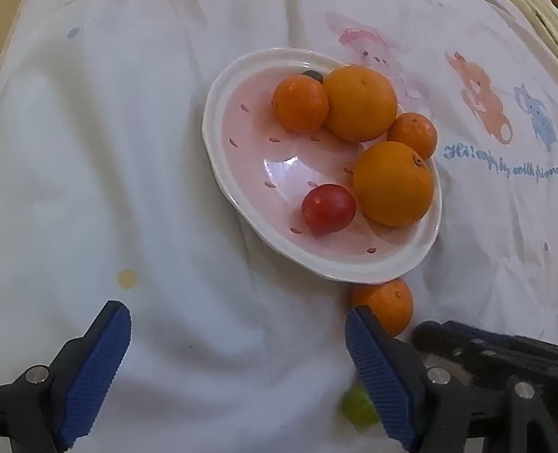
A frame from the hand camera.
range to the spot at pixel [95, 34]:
18.3 centimetres
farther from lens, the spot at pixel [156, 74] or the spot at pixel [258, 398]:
the spot at pixel [156, 74]
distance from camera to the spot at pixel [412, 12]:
37.1 centimetres
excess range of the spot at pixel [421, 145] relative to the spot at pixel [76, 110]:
7.1 centimetres
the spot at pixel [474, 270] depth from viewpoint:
25.1 centimetres
